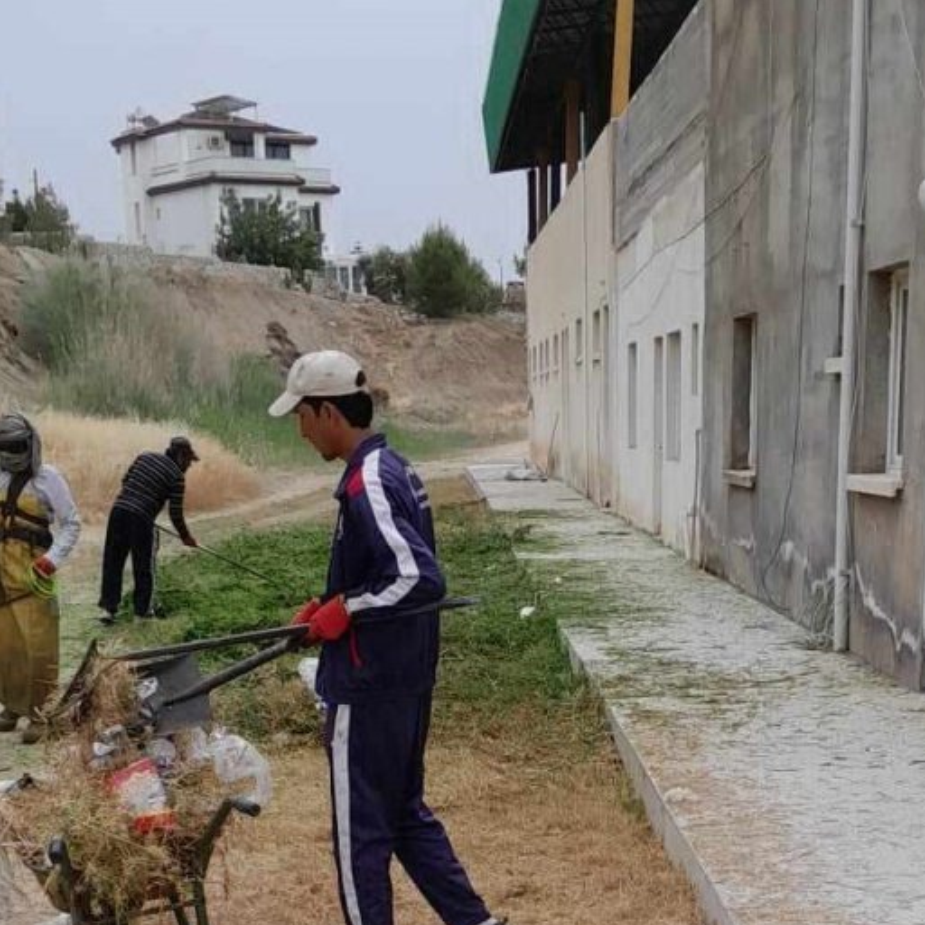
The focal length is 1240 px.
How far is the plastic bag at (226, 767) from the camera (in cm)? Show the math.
Edge pixels: (196, 731), (271, 794)
Real size ≈ 30.9 cm
Apparent size = sqrt((271 - 196)^2 + (794 - 731)^2) = 98 px
Distance from the camera = focal length * real size / apparent size = 1240 * 30.9 / 98 = 391.0 cm
